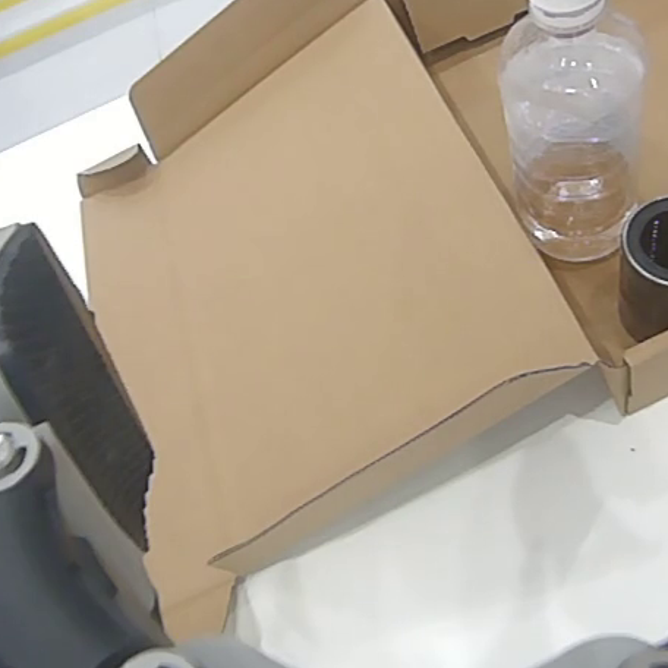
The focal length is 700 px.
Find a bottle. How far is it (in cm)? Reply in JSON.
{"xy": [572, 78], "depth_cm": 29.6}
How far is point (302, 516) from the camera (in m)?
0.289
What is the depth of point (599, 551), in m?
0.317
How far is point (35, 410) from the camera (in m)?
0.097
